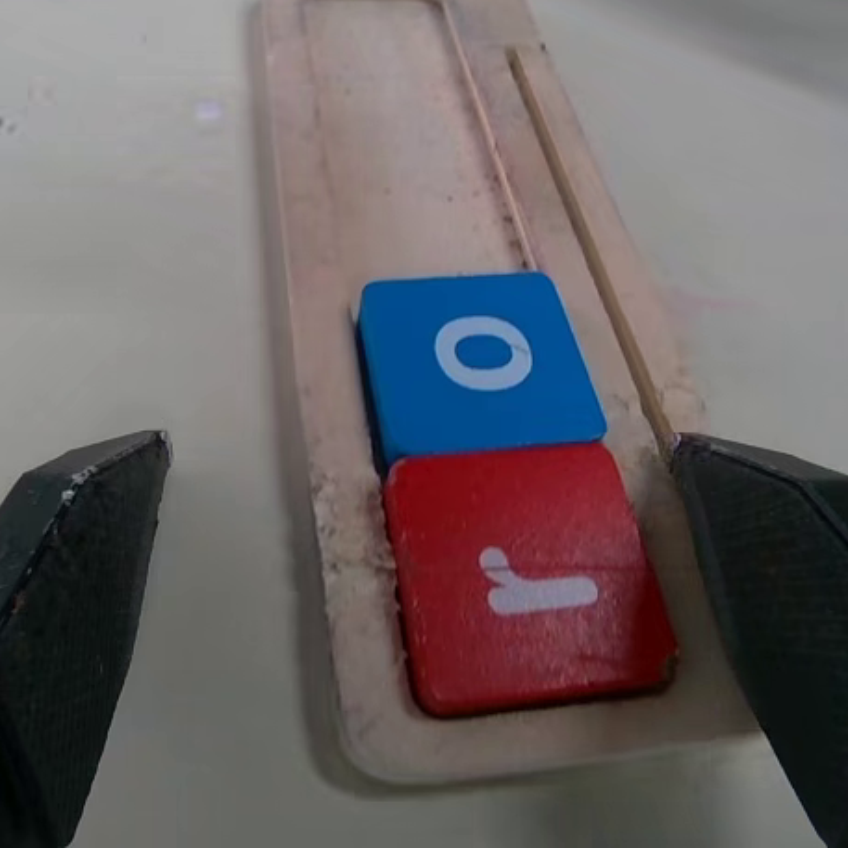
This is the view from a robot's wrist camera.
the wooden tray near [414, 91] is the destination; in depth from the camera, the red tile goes farther
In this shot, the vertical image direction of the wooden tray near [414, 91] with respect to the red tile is up.
